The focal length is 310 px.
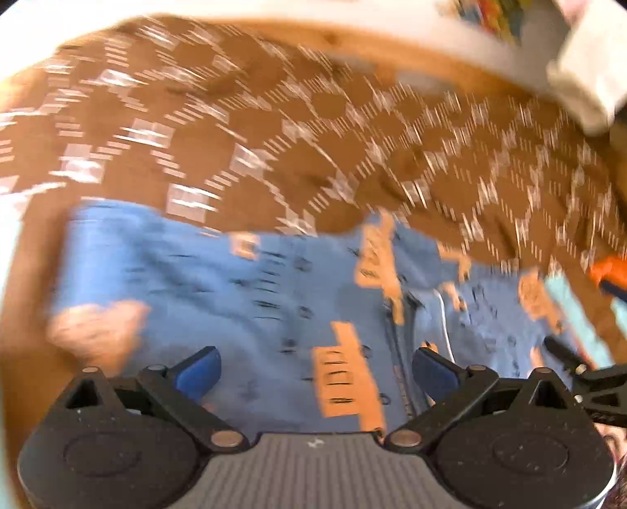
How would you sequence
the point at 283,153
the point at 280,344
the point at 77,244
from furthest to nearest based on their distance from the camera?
the point at 283,153
the point at 280,344
the point at 77,244

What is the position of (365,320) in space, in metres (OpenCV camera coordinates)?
(0.042, 0.053, 0.241)

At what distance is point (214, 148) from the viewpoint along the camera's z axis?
253mm

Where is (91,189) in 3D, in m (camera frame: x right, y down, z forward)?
(-0.160, -0.050, 0.173)

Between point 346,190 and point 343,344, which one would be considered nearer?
point 343,344

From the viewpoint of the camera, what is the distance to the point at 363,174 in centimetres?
33.6

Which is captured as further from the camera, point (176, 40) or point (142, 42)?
point (176, 40)

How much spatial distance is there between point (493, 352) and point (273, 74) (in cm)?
39.9

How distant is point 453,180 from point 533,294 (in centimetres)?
17.3

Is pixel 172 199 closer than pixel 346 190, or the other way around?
pixel 172 199

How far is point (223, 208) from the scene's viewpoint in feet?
0.818

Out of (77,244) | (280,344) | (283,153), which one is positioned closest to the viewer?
(77,244)

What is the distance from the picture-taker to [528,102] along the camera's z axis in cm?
45.4

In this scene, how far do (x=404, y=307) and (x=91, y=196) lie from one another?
0.864 ft

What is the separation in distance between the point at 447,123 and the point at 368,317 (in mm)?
414

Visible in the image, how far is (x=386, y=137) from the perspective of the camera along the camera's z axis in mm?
395

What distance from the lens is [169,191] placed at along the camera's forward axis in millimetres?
220

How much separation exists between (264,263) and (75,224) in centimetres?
14.4

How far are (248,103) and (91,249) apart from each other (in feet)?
0.776

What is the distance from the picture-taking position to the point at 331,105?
392 millimetres

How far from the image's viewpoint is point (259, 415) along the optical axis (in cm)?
16.6

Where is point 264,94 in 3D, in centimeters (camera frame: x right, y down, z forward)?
(-6.0, -19.6, 33.3)

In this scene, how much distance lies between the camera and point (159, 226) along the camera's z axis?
0.617 feet
